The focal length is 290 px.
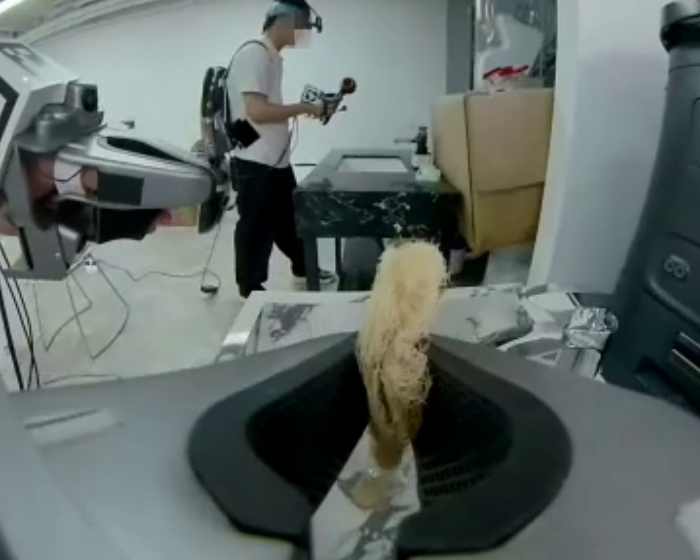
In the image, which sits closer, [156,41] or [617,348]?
[617,348]

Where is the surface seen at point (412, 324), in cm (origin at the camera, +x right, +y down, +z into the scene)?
(1.9, 1.5, 9.4)

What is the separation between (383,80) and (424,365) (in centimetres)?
335.9

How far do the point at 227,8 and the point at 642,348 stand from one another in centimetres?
416.6

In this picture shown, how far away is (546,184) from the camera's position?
2.172ft

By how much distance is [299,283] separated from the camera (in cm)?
196.2

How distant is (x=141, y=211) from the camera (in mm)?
205

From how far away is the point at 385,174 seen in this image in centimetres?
103.0

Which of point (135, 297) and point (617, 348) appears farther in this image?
point (135, 297)

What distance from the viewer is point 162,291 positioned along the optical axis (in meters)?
1.990

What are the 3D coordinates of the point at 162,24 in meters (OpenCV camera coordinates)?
(-2.407, -2.807, 2.391)

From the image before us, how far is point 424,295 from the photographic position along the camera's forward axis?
3.79 inches

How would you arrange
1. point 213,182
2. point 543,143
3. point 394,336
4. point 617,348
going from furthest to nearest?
point 543,143
point 617,348
point 213,182
point 394,336

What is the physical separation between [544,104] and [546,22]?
3.563 feet

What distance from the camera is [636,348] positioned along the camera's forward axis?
49.2 centimetres

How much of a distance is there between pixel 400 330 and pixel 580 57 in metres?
0.780

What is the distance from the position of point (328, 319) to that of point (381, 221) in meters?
0.475

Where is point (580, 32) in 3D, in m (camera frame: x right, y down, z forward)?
(0.522, -0.531, 0.383)

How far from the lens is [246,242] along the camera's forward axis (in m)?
1.486

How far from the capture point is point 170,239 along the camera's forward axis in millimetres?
2717

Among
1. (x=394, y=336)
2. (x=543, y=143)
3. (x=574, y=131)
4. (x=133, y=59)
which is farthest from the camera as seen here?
(x=133, y=59)

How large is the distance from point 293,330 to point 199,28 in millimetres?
3831

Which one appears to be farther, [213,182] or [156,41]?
[156,41]
